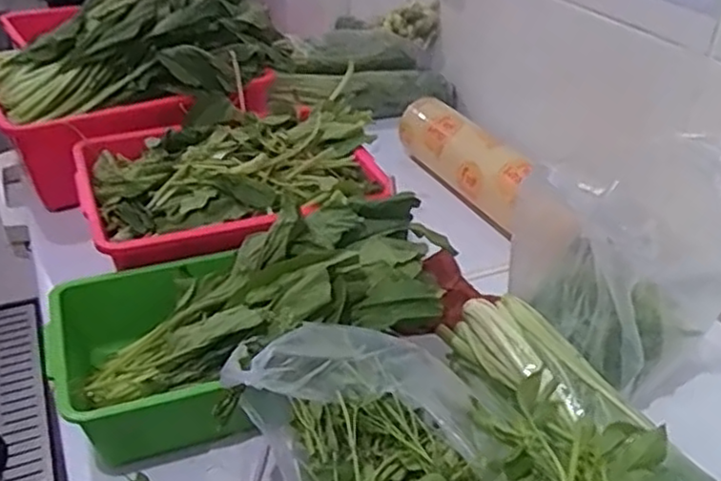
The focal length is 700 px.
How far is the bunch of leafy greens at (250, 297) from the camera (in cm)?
74.0
